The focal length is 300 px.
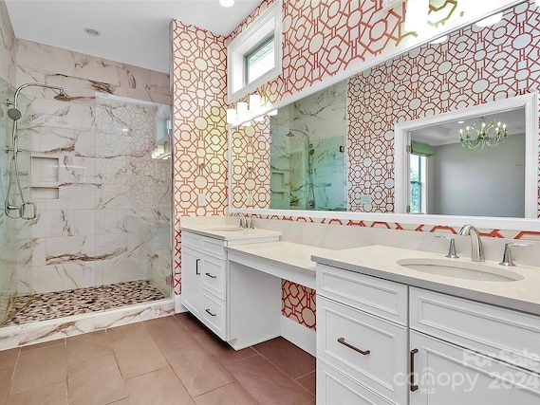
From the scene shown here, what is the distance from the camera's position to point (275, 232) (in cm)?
246

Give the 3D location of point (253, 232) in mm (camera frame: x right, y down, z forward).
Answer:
(-137, 252, 2508)

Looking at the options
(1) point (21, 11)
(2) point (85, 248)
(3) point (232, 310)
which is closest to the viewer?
(3) point (232, 310)

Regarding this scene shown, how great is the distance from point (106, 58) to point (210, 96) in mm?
1665

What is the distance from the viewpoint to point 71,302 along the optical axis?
2.98m

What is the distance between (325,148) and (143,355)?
196 centimetres

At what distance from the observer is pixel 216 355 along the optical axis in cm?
213

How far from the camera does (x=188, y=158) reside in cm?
302

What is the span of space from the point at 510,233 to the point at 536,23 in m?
0.85

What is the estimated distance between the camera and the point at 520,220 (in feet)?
4.20

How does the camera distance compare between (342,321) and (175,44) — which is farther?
(175,44)

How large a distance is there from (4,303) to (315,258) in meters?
2.76

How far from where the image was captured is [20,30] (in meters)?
3.08

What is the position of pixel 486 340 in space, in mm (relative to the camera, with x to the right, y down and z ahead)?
(609, 388, 882)

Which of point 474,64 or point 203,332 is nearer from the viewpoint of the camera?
point 474,64

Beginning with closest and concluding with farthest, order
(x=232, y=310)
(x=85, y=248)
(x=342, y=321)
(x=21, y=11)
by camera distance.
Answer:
(x=342, y=321), (x=232, y=310), (x=21, y=11), (x=85, y=248)

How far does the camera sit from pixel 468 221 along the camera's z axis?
1429 millimetres

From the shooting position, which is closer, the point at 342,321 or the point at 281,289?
the point at 342,321

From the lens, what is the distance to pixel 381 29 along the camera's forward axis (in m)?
1.79

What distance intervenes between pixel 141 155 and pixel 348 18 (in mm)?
2523

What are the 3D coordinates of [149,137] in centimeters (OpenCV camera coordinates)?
(-135, -73, 333)

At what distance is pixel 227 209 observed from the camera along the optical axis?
3.24 metres

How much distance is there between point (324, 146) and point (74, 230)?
3081 millimetres
